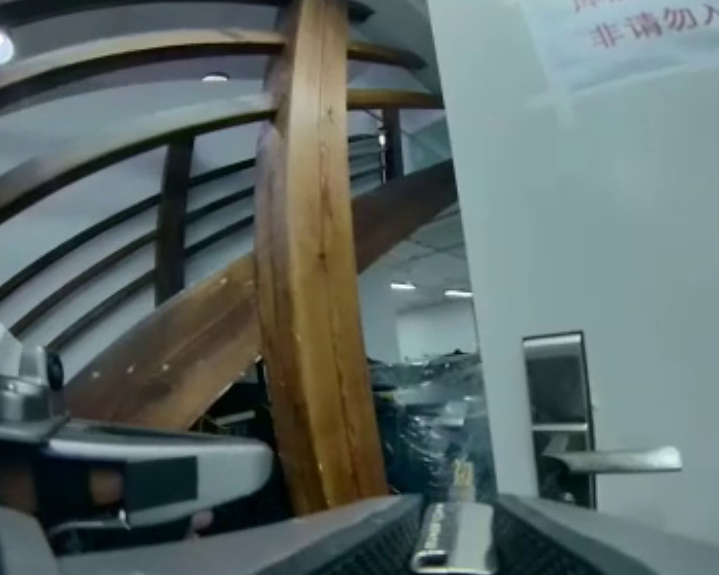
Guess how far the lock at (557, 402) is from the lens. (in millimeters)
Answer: about 264 millimeters
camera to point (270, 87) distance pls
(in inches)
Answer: about 28.2 inches
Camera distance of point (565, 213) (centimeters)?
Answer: about 28.3 centimeters
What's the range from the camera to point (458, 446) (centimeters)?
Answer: about 91.9 centimeters
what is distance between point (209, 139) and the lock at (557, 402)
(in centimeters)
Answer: about 230.9 centimeters
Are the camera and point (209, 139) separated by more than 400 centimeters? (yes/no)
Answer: no
